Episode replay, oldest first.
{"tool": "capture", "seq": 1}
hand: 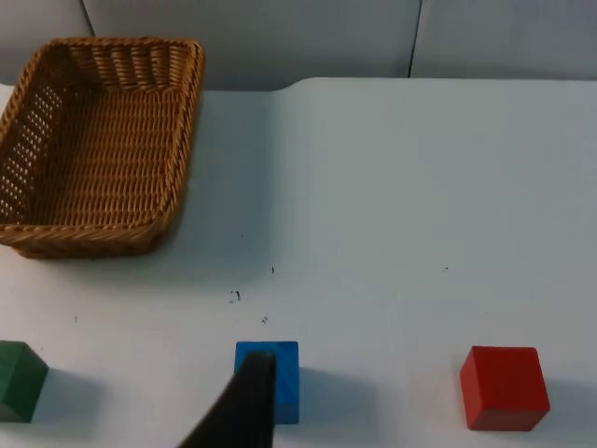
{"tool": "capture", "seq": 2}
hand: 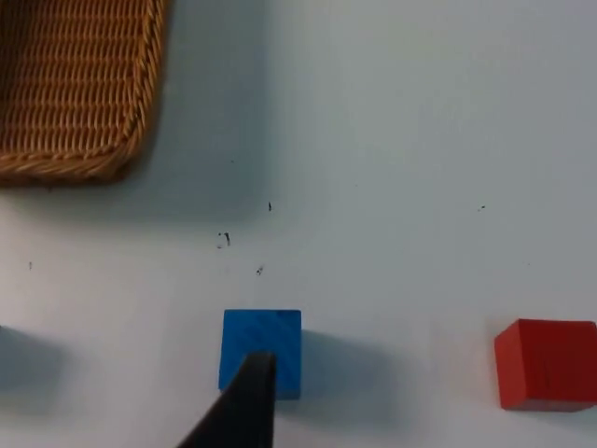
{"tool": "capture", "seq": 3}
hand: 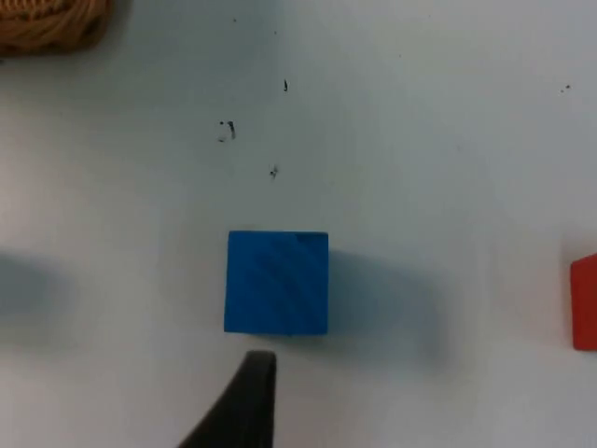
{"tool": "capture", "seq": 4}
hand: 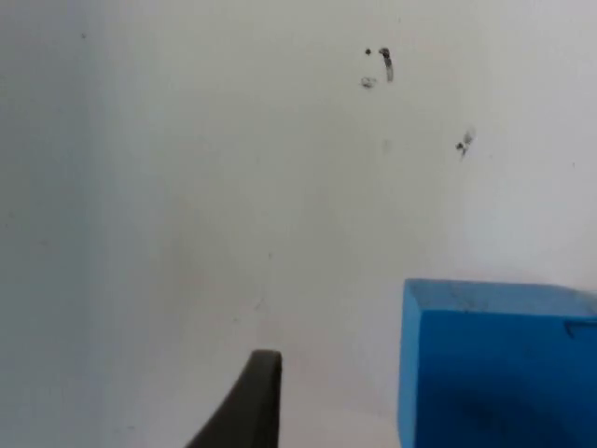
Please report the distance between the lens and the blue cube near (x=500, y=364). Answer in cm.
13.6 centimeters.

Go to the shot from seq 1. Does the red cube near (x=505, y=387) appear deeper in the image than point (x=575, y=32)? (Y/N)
N.

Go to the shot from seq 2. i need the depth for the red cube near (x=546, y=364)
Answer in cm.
34.0 centimeters.

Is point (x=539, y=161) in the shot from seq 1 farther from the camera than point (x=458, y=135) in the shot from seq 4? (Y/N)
Y.

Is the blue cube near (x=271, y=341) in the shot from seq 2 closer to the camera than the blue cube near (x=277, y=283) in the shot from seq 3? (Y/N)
N.

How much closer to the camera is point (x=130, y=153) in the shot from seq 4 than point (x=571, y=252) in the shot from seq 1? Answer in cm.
35.3 centimeters.

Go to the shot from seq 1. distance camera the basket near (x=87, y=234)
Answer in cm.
49.1 centimeters.

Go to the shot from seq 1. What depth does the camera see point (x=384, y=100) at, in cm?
69.5 centimeters.

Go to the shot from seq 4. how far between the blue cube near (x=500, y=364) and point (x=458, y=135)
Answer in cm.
8.0 centimeters.

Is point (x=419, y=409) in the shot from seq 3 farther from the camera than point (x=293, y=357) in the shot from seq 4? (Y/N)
Y.

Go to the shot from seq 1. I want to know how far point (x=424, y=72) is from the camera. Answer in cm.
74.3 centimeters.

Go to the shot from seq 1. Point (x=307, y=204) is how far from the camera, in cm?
59.5 centimeters.

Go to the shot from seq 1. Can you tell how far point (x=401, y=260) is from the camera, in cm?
54.9 centimeters.

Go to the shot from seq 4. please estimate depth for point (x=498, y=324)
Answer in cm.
13.6 centimeters.

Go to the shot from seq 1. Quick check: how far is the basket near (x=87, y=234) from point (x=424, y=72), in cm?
47.8 centimeters.

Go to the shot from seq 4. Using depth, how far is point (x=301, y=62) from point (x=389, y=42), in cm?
2.9 centimeters.

